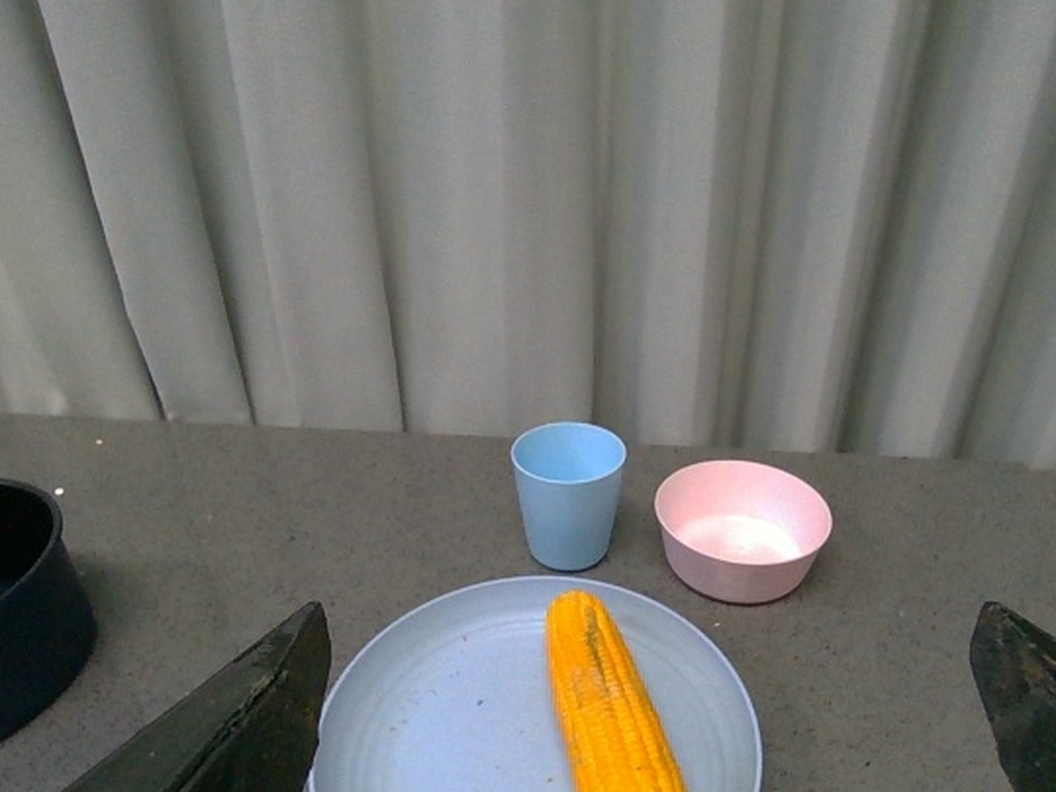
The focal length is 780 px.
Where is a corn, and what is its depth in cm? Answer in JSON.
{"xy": [629, 781], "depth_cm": 34.4}
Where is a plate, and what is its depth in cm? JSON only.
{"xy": [441, 789], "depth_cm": 39.5}
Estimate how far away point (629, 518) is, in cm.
61.2
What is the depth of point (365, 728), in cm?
41.5
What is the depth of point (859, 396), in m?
0.715
